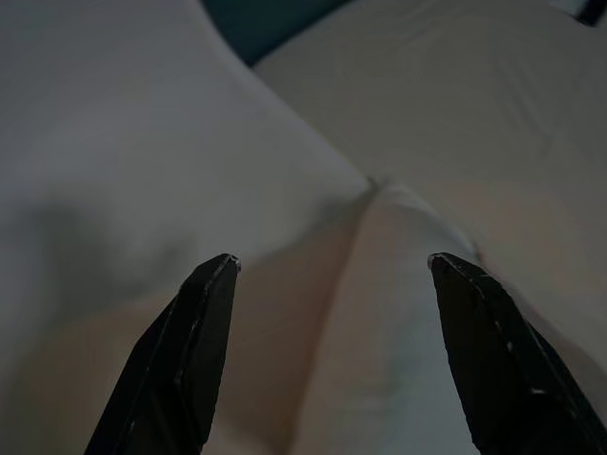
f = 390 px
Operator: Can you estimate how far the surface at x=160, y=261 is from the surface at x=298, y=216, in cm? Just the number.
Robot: 14.9
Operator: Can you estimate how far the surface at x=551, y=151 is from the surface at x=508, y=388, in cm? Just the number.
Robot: 61.1
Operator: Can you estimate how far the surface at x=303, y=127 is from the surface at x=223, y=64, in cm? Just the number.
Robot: 11.6
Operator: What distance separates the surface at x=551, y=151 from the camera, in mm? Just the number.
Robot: 567
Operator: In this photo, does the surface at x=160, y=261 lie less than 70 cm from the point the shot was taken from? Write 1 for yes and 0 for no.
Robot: 1
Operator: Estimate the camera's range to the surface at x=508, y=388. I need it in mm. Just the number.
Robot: 71
